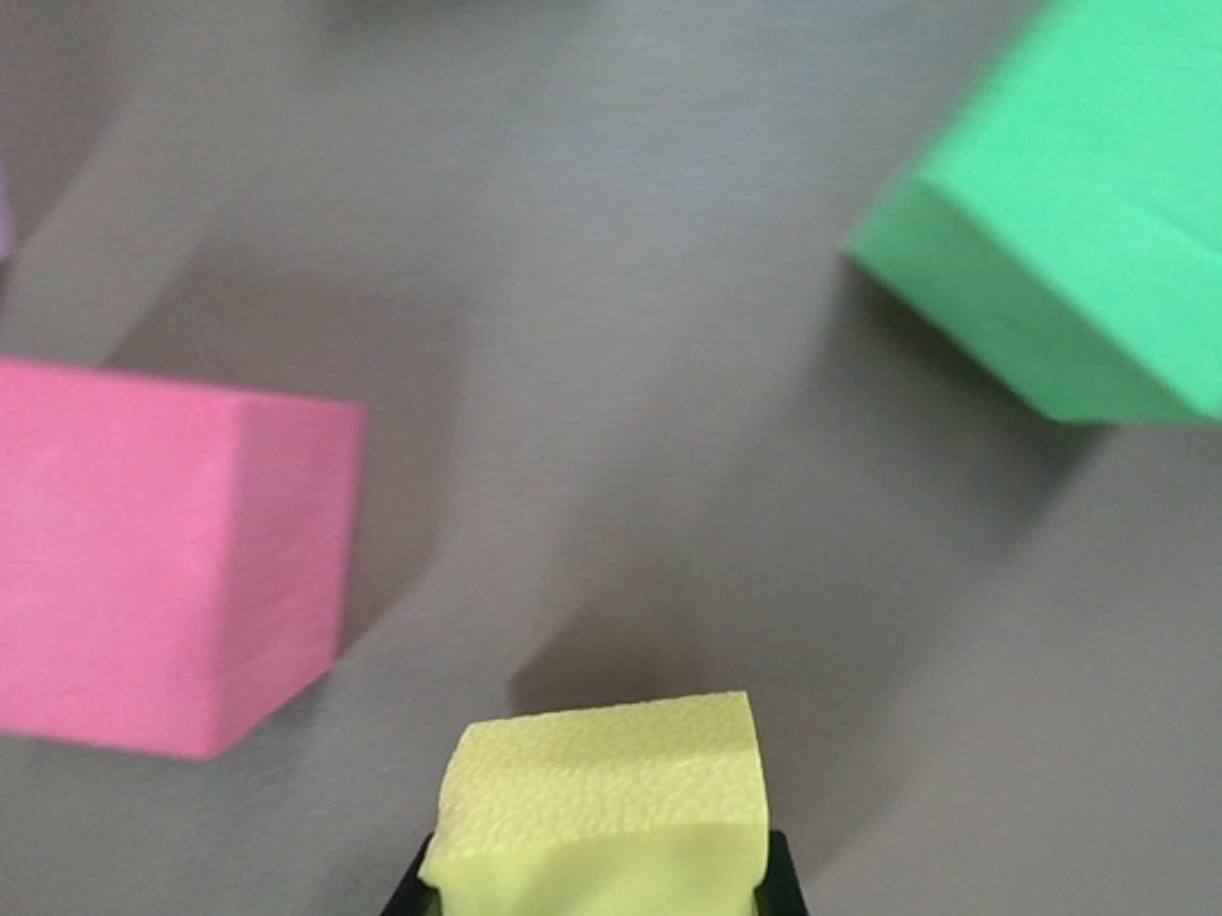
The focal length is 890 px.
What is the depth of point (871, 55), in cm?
18.5
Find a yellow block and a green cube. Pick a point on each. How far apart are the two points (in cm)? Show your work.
Yellow block: pixel (595, 862), depth ≈ 13.4 cm
Green cube: pixel (1152, 199), depth ≈ 13.4 cm
Offset in the image plane ≈ 13.2 cm
Depth offset = 13.4 - 13.4 = 0.0 cm
Distance = √(offset in the image plane² + depth offset²) = √(13.2² + 0.0²) = 13.2 cm
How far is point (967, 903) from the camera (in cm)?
21.5
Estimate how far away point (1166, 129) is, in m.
0.132
